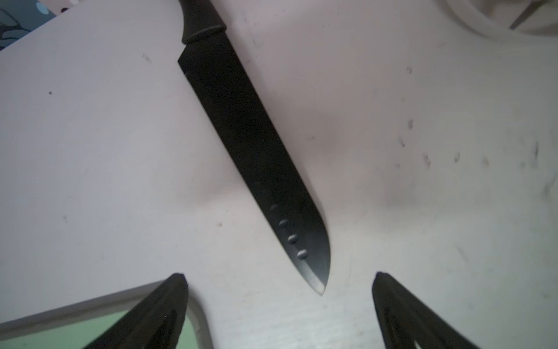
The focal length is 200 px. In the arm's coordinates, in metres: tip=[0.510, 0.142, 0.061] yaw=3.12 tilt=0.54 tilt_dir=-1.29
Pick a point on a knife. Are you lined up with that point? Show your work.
Knife: at (256, 157)
Where the gripper would land: (290, 251)
Gap right in the picture: about -0.025 m
Gap up in the picture: about 0.063 m
Picture right, in the arm's axes = (cos(yaw), sin(yaw)) = (cos(3.12), sin(3.12)) = (-1.000, 0.022)
Picture up, in the arm's axes = (-sin(yaw), cos(yaw)) = (-0.022, -1.000)
Move = gap right * picture right + gap up * picture up = -0.025 * (-1.000, 0.022) + 0.063 * (-0.022, -1.000) = (0.024, -0.064) m
Goal = tip + move = (0.510, 0.142) + (0.024, -0.064) = (0.534, 0.078) m
Distance to move = sqrt(0.024^2 + (-0.064)^2) = 0.068 m
Lined up (within 0.02 m)? 0.068 >= 0.02, so no
